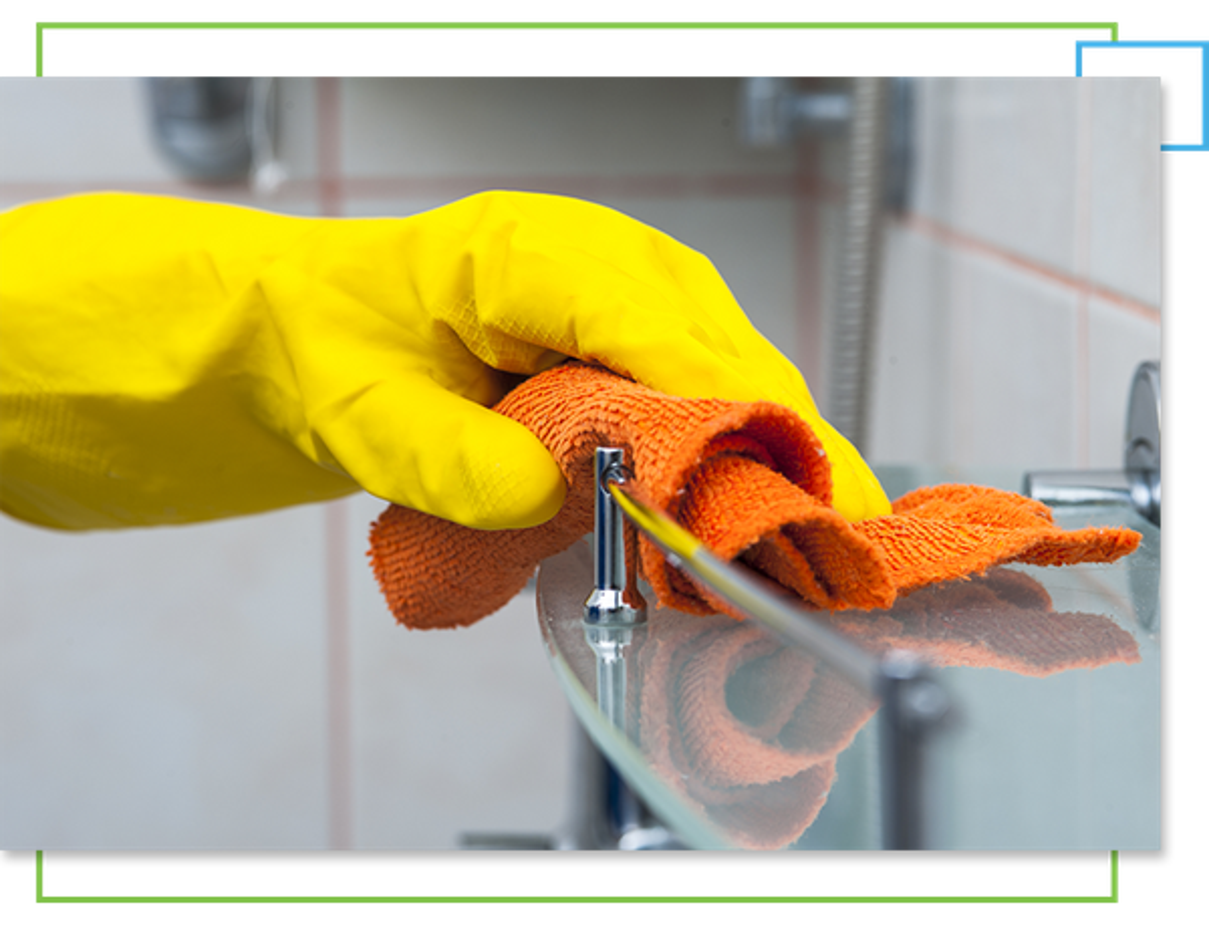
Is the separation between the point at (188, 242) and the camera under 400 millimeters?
No.

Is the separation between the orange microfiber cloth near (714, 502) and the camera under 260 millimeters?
No.

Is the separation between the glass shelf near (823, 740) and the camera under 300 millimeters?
No.

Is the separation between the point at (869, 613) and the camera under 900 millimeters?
Yes.

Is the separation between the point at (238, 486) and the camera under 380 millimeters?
No.

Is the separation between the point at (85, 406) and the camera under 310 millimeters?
No.

